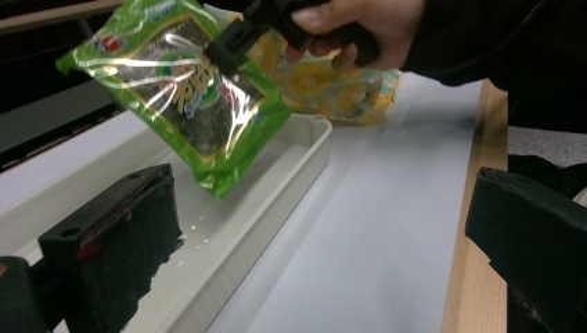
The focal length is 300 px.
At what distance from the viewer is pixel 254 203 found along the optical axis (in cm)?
27.1

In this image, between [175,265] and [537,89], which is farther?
[537,89]

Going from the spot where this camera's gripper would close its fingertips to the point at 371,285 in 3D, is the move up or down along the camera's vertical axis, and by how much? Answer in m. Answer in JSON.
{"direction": "down", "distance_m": 0.069}

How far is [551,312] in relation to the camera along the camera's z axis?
0.065 metres

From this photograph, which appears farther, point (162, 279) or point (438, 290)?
point (162, 279)

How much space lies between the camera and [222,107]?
23.9cm

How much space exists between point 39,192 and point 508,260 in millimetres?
333

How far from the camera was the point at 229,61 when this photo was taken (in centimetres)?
24.0

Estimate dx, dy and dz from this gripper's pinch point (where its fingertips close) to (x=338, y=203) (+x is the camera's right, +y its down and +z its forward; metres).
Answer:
(0.029, 0.024, 0.147)

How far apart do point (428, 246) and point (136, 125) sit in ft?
1.379

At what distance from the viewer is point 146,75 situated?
22.0 cm

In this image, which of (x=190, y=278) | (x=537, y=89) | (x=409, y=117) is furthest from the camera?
(x=409, y=117)

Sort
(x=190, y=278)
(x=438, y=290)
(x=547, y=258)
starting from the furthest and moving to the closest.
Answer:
(x=190, y=278) > (x=438, y=290) > (x=547, y=258)

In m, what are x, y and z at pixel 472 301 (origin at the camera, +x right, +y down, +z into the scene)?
(0.106, 0.080, 0.177)

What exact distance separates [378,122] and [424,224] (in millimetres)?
167

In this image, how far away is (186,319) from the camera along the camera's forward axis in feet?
0.525

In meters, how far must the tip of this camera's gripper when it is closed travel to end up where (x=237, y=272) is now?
0.114

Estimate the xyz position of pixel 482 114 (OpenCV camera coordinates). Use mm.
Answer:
(224, -62, 354)

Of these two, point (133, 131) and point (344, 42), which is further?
point (133, 131)

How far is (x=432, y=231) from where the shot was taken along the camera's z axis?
0.223 m

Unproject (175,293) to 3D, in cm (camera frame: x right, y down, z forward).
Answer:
(-8.1, 8.7, 20.5)

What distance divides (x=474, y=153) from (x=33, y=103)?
1.854m

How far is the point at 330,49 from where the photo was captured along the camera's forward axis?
28.6 cm

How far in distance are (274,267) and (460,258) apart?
0.416ft

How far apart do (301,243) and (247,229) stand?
0.053m

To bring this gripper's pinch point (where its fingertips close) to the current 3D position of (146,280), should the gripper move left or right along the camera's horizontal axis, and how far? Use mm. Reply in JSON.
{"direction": "left", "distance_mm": 47}

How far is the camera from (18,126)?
140.2cm
